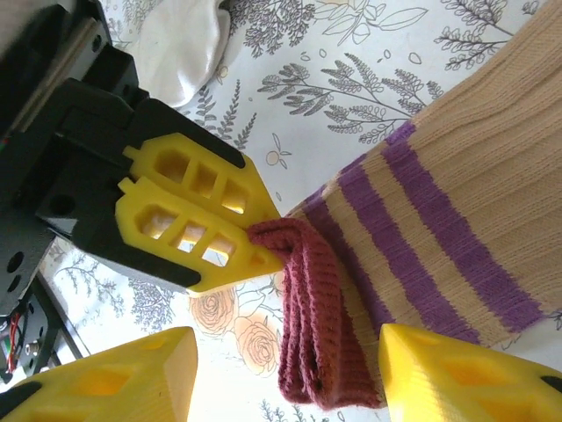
- gripper translation to the fabric @ (178, 48): Left: 0.071 metres, up: 0.073 metres, forward: 0.188 metres
